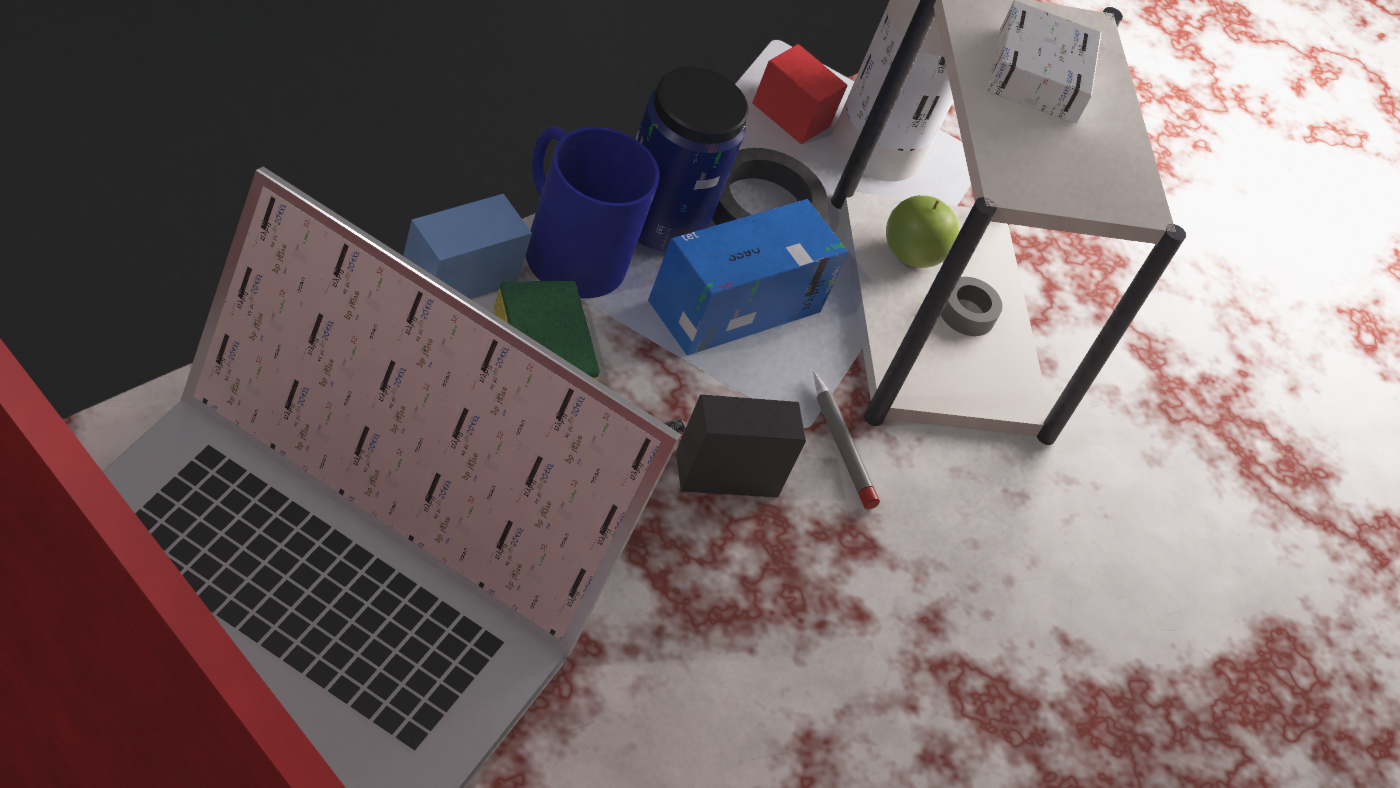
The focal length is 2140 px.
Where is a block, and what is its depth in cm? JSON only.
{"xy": [799, 93], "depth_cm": 192.5}
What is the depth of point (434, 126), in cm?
296.6
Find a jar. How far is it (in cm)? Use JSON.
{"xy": [690, 149], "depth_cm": 172.4}
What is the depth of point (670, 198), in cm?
176.8
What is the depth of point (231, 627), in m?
1.47
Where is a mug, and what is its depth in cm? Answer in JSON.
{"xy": [582, 222], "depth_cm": 169.8}
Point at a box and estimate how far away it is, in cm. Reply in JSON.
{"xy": [740, 446], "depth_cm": 162.8}
